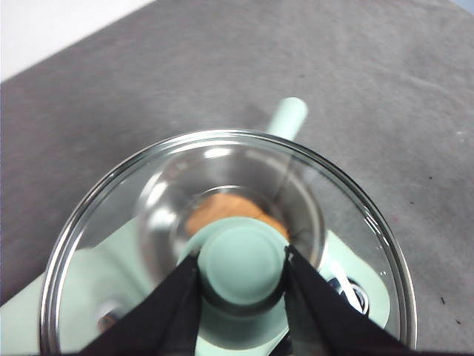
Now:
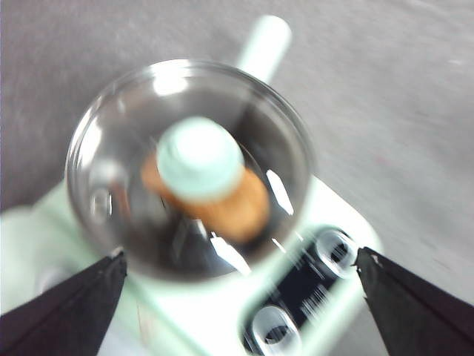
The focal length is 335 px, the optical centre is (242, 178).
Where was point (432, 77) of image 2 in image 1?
[438, 146]
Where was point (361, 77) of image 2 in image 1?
[373, 145]
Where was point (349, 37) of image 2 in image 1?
[362, 111]
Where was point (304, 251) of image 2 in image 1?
hidden
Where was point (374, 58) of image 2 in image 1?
[384, 129]
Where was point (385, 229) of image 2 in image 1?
hidden
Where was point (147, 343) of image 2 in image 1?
out of view
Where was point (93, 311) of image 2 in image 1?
on the gripper
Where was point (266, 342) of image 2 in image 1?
out of view
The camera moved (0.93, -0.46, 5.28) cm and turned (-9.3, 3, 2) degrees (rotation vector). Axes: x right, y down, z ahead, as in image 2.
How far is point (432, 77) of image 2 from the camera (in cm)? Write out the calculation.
Match in image 1: (438, 146)
Lens distortion: small
Corrected for the turn = (438, 146) rotated by (9.3, -3, -2) degrees = (418, 85)
Shift in x = 418 − 432 = -14 px
Pixels from centre = 418 − 242 = 176 px
Depth = (focal length × move right − pixels from centre × move ahead) / shift = (335 × 0.93 − 176 × 5.28) / (-14) = (311.55 − 929.28) / (-14) = -617.73 / (-14) = 44.1 cm
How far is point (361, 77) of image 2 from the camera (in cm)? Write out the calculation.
Match in image 1: (373, 145)
Lens distortion: small
Corrected for the turn = (373, 145) rotated by (9.3, -3, -2) degrees = (355, 86)
Shift in y = 86 − 77 = 9 px, too small to triangulate
Depth by eye ≈ 42.8 cm
